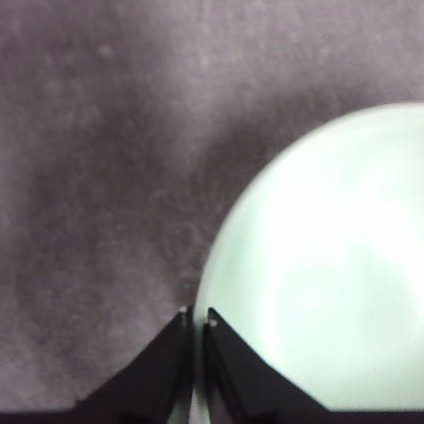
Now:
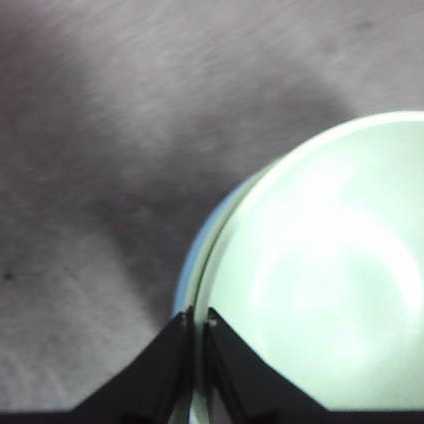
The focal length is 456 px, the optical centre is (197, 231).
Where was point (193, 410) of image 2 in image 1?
moved
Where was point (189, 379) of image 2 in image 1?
on the gripper
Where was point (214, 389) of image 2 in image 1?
on the gripper
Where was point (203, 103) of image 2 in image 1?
out of view
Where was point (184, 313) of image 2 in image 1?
on the gripper
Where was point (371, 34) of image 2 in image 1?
out of view
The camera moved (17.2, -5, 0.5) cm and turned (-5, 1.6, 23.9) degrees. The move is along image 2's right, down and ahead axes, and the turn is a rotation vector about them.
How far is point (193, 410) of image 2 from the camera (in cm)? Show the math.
In image 1: it moved, so can't triangulate
Depth ≈ 12.3 cm
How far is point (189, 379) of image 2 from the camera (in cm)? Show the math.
In image 1: it moves with the camera, so can't triangulate
Depth ≈ 11.9 cm
